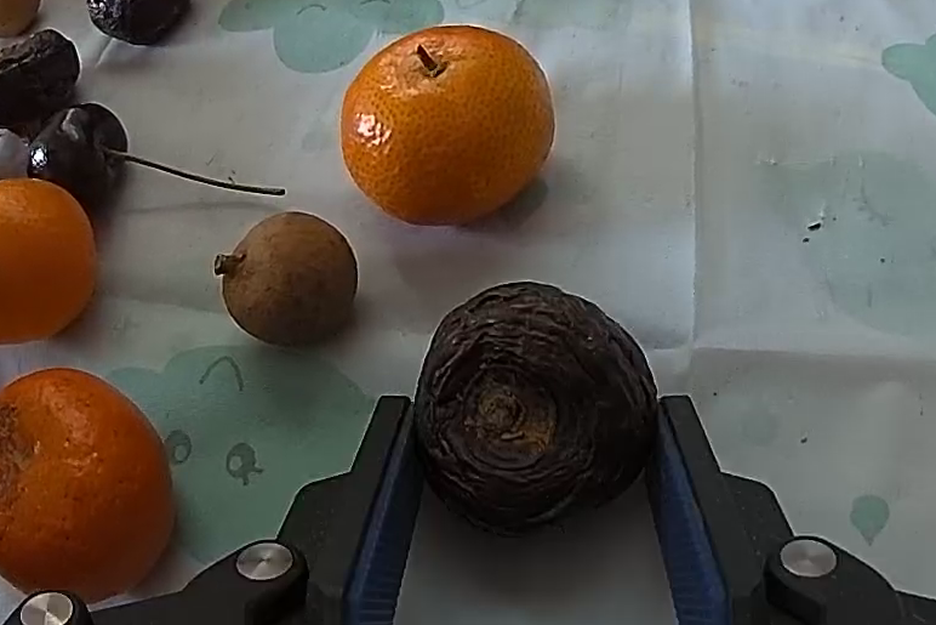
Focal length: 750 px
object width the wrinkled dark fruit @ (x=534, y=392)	37 millimetres
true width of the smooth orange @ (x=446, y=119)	41 millimetres
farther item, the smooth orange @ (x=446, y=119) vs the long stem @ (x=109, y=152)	The long stem
